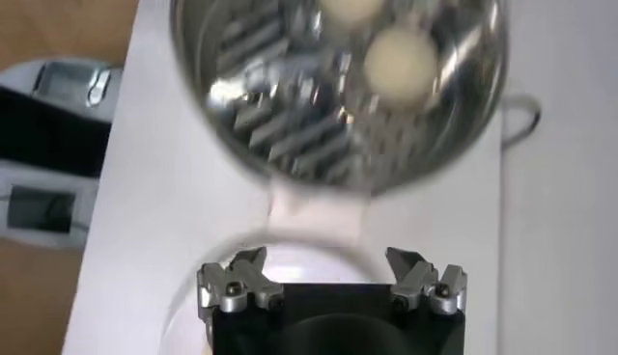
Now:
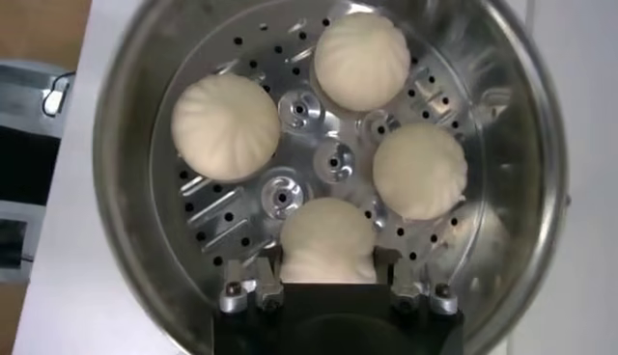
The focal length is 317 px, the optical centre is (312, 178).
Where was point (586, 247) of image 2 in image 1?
[573, 158]
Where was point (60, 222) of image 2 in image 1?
[122, 137]
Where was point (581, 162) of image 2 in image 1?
[563, 85]
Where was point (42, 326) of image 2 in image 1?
[111, 217]
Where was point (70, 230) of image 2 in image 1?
[130, 143]
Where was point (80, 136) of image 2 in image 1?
[136, 72]
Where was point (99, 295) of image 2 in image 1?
[154, 194]
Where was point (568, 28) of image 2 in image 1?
out of view
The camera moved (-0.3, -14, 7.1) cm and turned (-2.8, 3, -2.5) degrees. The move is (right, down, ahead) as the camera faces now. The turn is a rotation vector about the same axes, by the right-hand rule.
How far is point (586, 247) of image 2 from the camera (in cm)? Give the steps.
Match in image 1: (573, 158)
Lens distortion: small
Without the rotation = (573, 158) rotated by (2.8, -3, 2.5) degrees = (548, 154)
Disparity in y = 154 - 247 = -93 px
Pixels from centre = 154 - 178 = -24 px
Depth = (focal length · move down - pixels from centre · move ahead) / disparity = (317 · (-14) - (-24) · 7.1) / (-93) = (-4438 - (-170.4)) / (-93) = -4267.6 / (-93) = 45.9 cm
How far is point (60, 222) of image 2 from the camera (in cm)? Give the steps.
Match in image 1: (122, 137)
Lens distortion: small
Without the rotation = (122, 137) rotated by (2.8, -3, 2.5) degrees = (99, 110)
Disparity in y = 110 - 222 = -112 px
Pixels from centre = 110 - 178 = -68 px
Depth = (focal length · move down - pixels from centre · move ahead) / disparity = (317 · (-14) - (-68) · 7.1) / (-112) = (-4438 - (-482.8)) / (-112) = -3955.2 / (-112) = 35.3 cm
